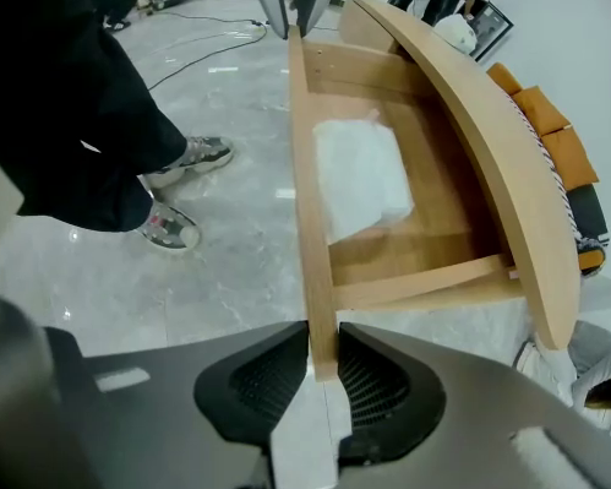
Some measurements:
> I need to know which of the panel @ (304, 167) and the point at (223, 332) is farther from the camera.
point at (223, 332)
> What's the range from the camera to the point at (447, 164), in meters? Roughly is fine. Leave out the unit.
0.19
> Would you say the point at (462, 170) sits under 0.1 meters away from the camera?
no
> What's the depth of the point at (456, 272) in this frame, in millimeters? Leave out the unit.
116
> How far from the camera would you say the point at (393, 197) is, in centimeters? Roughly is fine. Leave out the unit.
14
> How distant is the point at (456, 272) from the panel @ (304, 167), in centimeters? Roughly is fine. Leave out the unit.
14
